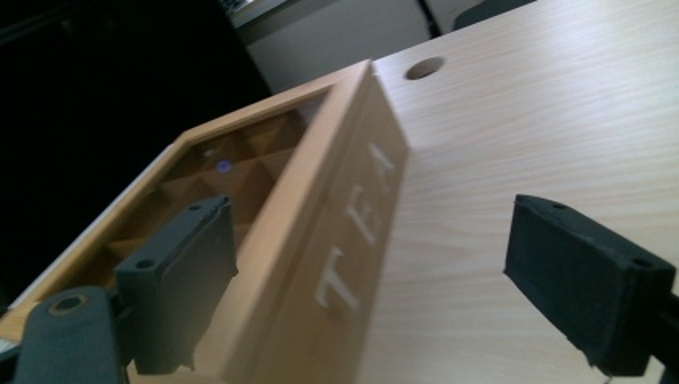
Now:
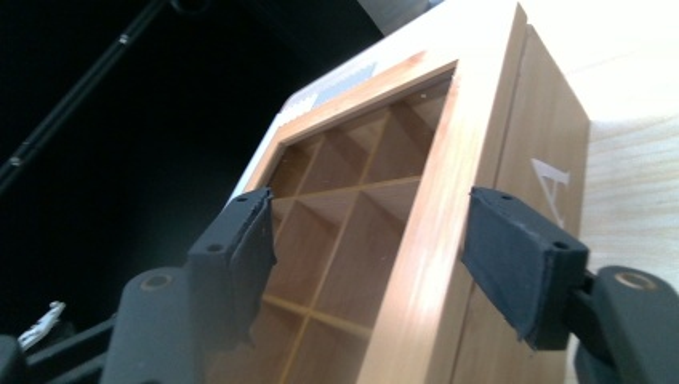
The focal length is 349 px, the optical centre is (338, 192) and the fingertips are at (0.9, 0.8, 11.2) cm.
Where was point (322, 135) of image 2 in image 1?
[226, 137]
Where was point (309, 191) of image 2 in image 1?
[211, 169]
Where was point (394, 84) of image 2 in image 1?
[291, 97]
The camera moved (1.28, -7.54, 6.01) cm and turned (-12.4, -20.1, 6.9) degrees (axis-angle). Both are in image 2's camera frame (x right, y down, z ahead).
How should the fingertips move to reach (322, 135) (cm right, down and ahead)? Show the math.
Match in image 1: (226, 137)
Lens distortion: small
Corrected for the turn = (226, 137) rotated by (12.4, 20.1, -6.9) degrees = (339, 67)
Disparity in y = 67 − 135 = -68 px
Pixels from centre = 67 − 192 = -125 px
Depth = (focal length × move down − pixels from centre × move ahead) / disparity = (349 × (-7.54) − (-125) × 6.01) / (-68) = (-2631.46 − (-751.25)) / (-68) = -1880.21 / (-68) = 27.7 cm
Right of the camera = (x − centre x) × depth / focal length = (322 − 338) × 27.7 / 349 = -1.3 cm
Down from the camera = (y − centre y) × depth / focal length = (135 − 192) × 27.7 / 349 = -4.5 cm
From the fingertips = (right, down, depth) − fingertips = (-1.3, -4.5, 27.7) − (0.9, 0.8, 11.2) = (-2.2, -5.3, 16.5) cm
Is that point where the fingertips would close? no
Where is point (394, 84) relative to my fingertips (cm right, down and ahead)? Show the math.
Match in image 1: (291, 97)
Lens distortion: small
Corrected for the turn = (291, 97) rotated by (12.4, 20.1, -6.9) degrees = (399, 7)
Disparity in y = 7 − 84 = -77 px
Pixels from centre = 7 − 192 = -185 px
Depth = (focal length × move down − pixels from centre × move ahead) / disparity = (349 × (-7.54) − (-185) × 6.01) / (-77) = (-2631.46 − (-1111.85)) / (-77) = -1519.61 / (-77) = 19.7 cm
Right of the camera = (x − centre x) × depth / focal length = (394 − 338) × 19.7 / 349 = 3.2 cm
Down from the camera = (y − centre y) × depth / focal length = (84 − 192) × 19.7 / 349 = -6.1 cm
From the fingertips = (right, down, depth) − fingertips = (3.2, -6.1, 19.7) − (0.9, 0.8, 11.2) = (2.3, -6.9, 8.5) cm
Is that point where the fingertips would close? no
